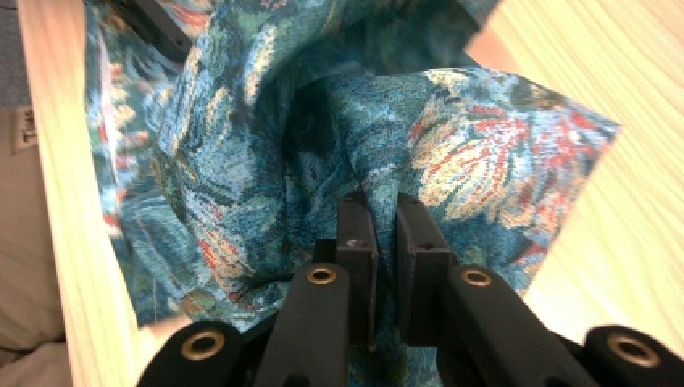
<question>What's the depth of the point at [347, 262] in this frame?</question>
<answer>The camera sees the point at [347, 262] at a depth of 0.078 m.</answer>
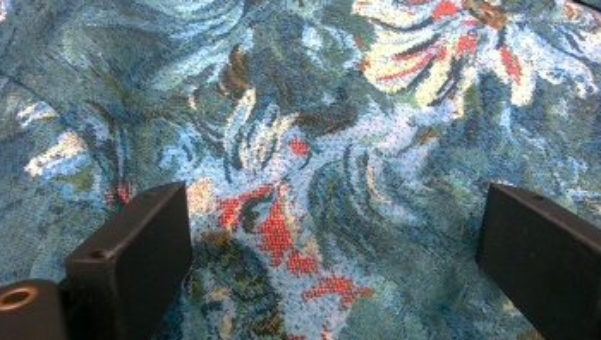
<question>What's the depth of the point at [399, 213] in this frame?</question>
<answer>The camera sees the point at [399, 213] at a depth of 0.098 m.</answer>
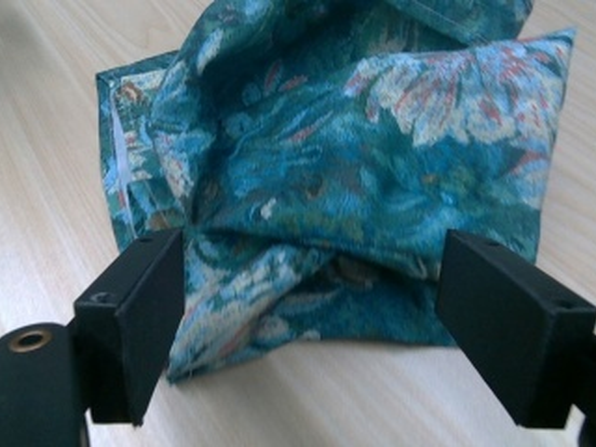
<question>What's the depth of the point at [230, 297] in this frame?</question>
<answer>The camera sees the point at [230, 297] at a depth of 0.143 m.</answer>
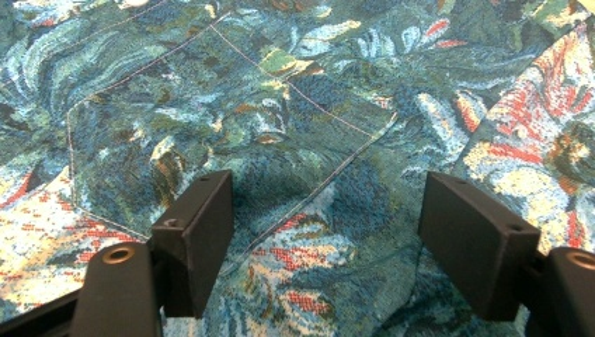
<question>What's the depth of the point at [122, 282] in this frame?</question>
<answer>The camera sees the point at [122, 282] at a depth of 0.053 m.</answer>
